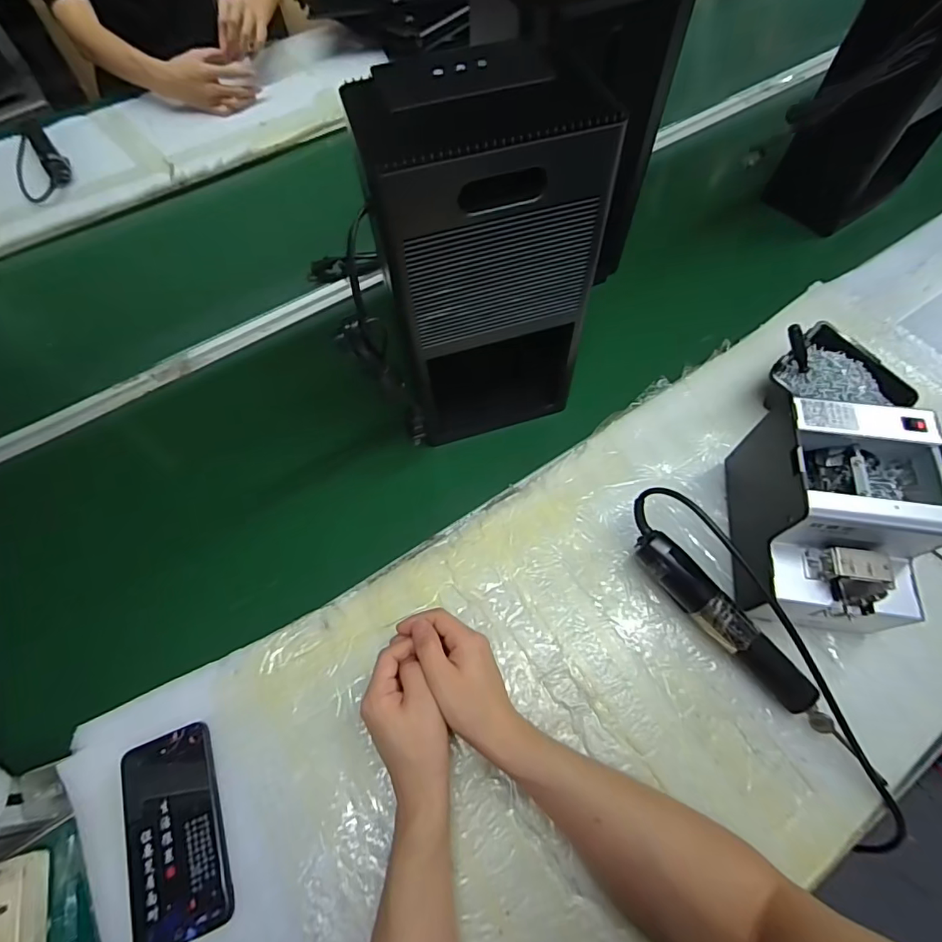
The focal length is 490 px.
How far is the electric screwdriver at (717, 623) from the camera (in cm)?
47.9
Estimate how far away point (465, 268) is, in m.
0.447
